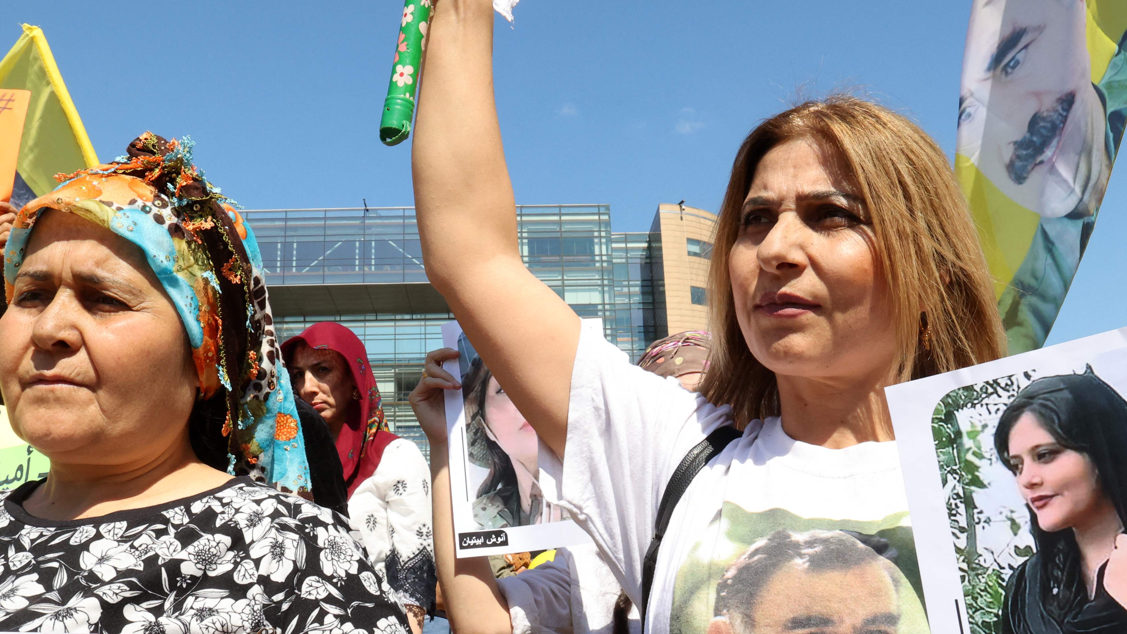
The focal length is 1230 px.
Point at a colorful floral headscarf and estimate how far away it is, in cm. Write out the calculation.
Position in the image: (198, 290)
Edges: (113, 162), (310, 486)
Size in the image = sqrt((310 - 113)^2 + (486 - 162)^2) = 379 px
Real size: about 33.1 cm
Depth = focal length * real size / size in the image = 1230 * 33.1 / 379 = 107.4 cm
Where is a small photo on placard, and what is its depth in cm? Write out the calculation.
Position in the image: (499, 466)
Edges: (455, 322), (520, 550)
Size in the image = sqrt((520 - 455)^2 + (550 - 322)^2) = 237 px
Real size: about 28.1 cm
Depth = focal length * real size / size in the image = 1230 * 28.1 / 237 = 145.8 cm
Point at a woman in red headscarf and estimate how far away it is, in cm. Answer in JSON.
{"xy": [369, 463], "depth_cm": 250.8}
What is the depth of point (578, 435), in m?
1.010
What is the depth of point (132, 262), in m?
1.007
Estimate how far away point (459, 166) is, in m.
1.008
